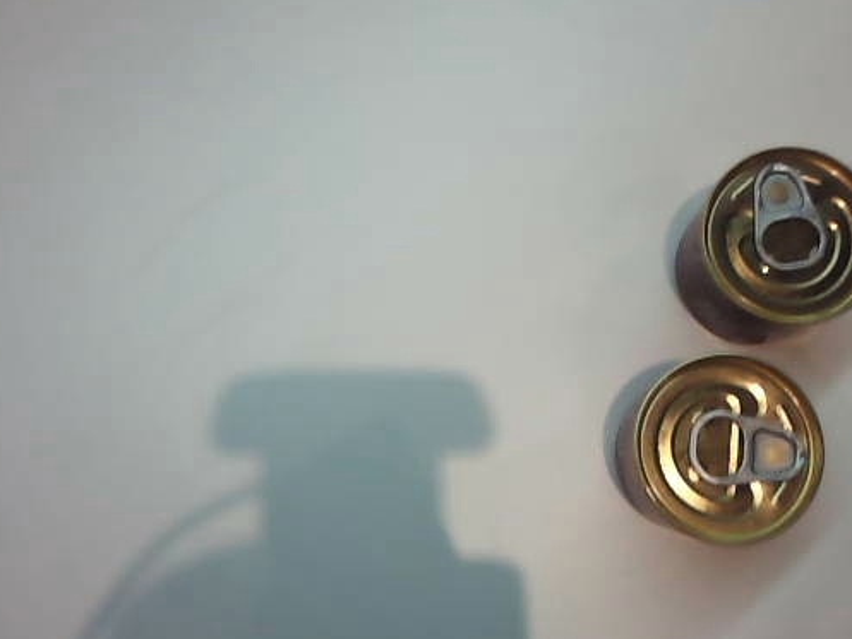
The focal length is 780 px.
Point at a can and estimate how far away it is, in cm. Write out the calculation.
Location: (782, 247)
Edge pixels: (746, 159), (804, 324)
Size in pixels = √((804 - 746)² + (324 - 159)²) = 175 px
Physical size ≈ 5.2 cm
Distance from the camera = focal length · physical size / size in pixels = 780 · 5.2 / 175 = 23.2 cm
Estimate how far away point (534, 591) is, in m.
0.247
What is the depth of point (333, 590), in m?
0.246
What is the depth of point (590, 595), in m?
0.248
